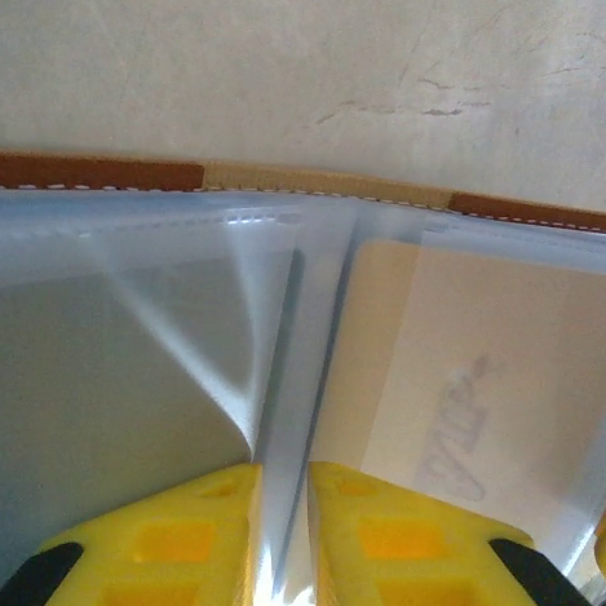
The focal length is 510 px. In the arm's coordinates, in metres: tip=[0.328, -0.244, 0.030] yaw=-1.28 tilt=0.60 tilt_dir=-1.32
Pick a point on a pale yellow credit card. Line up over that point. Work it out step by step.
Pale yellow credit card: pixel (518, 361)
Where the gripper would land: (266, 471)
Error right in the picture ~ 0.048 m
Error up in the picture ~ 0.017 m
Picture right, in the arm's axes = (cos(yaw), sin(yaw)) = (cos(-1.28), sin(-1.28)) = (0.287, -0.958)
Picture up, in the arm's axes = (-sin(yaw), cos(yaw)) = (0.958, 0.287)
Move = error right * picture right + error up * picture up = 0.048 * (0.287, -0.958) + 0.017 * (0.958, 0.287) = (0.030, -0.041) m
Goal = tip + move = (0.328, -0.244) + (0.030, -0.041) = (0.358, -0.285) m
Length of the move = sqrt(0.030**2 + (-0.041)**2) = 0.051 m
Lined up before the move (within 0.02 m)? 0.051 >= 0.02, so no
